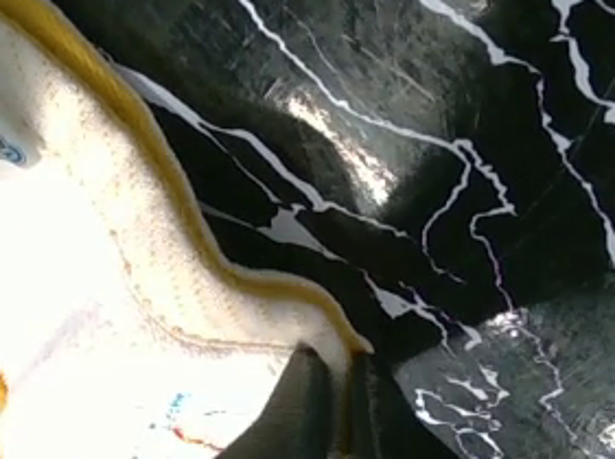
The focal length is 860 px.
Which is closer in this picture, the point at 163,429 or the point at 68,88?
the point at 68,88

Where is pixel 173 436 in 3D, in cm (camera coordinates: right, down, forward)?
(-2.8, 4.4, 18.3)

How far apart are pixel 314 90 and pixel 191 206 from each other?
1.30 inches

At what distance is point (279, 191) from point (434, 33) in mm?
39

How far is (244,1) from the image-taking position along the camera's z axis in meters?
0.115

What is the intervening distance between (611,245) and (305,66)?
0.048m

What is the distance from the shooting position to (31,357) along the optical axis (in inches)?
7.42

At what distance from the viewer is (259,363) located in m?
0.155

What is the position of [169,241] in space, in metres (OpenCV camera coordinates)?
(-0.023, 0.002, 0.143)

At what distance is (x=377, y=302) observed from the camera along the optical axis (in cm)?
14.1

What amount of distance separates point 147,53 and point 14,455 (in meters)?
0.133

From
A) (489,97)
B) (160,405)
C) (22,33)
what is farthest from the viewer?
(160,405)

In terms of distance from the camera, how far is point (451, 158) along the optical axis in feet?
0.384

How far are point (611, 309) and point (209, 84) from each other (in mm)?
67

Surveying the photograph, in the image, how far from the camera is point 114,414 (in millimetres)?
188

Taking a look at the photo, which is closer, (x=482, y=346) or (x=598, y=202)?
(x=598, y=202)

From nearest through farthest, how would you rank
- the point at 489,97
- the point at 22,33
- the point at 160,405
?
1. the point at 489,97
2. the point at 22,33
3. the point at 160,405

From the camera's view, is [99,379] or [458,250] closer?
[458,250]

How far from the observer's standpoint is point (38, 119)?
5.52 inches

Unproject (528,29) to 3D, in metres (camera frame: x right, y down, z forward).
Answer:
(0.026, -0.024, 0.101)

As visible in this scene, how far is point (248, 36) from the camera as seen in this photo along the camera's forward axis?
0.119m

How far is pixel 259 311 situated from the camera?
0.147 m
